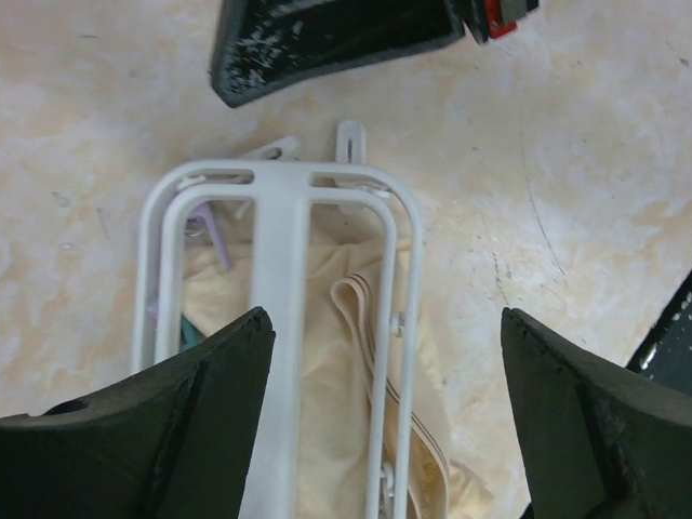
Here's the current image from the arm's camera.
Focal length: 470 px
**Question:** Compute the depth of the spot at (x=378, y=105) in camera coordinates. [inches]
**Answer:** The camera is 10.7 in from the spot at (x=378, y=105).

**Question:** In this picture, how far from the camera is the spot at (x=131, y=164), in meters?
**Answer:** Around 0.263 m.

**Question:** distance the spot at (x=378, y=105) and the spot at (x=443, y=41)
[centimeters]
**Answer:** Close to 14.3 cm.

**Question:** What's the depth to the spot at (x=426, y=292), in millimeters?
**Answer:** The spot at (x=426, y=292) sits about 266 mm away.

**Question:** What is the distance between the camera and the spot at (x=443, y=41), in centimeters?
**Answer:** Maybe 13.3 cm.

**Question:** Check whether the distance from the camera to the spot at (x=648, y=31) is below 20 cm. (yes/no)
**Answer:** No.

